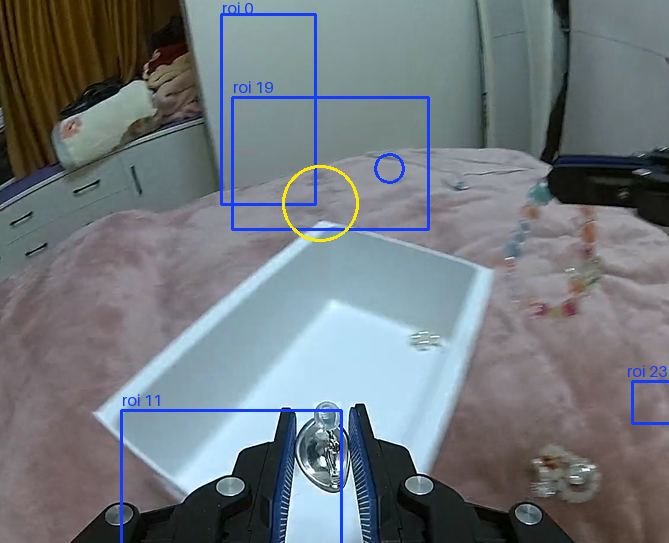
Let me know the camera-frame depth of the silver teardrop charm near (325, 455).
About 10.3 centimeters

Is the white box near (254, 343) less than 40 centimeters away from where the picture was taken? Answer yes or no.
Yes

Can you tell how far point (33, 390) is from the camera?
About 26.6 centimeters

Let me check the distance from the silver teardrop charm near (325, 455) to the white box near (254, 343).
About 21.4 centimeters

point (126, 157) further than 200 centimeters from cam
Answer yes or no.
No

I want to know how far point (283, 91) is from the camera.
About 111.9 centimeters

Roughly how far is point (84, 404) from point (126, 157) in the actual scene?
About 132.6 centimeters

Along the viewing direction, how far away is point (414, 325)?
About 38.9 centimeters

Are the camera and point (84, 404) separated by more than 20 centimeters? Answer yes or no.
Yes

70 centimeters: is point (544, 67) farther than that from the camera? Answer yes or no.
Yes

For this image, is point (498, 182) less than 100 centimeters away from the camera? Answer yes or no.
Yes

